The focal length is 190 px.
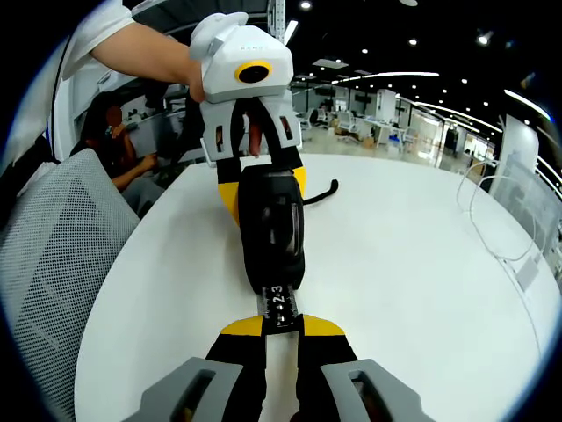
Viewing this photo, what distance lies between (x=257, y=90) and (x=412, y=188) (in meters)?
0.36

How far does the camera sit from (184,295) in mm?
144

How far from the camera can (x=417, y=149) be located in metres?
3.64

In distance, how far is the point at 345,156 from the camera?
48.2 cm

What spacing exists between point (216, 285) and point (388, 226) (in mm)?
218

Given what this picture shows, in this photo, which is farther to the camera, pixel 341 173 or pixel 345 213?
pixel 341 173

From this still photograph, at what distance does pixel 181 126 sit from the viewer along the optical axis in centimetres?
92.0

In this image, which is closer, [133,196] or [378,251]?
[378,251]

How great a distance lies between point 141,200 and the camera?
0.68 metres

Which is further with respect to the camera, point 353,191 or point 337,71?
point 337,71

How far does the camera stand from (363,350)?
0.10 metres

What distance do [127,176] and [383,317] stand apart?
107.2 centimetres

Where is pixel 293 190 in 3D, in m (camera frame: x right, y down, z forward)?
(0.007, -0.023, 0.128)

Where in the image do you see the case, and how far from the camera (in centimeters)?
(271, 228), 12.2 centimeters

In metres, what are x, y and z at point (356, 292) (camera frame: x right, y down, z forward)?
(0.064, 0.061, 0.148)

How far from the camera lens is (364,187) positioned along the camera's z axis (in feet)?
1.05

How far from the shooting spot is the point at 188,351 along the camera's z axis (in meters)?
0.10

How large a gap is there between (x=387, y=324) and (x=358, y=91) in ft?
19.85
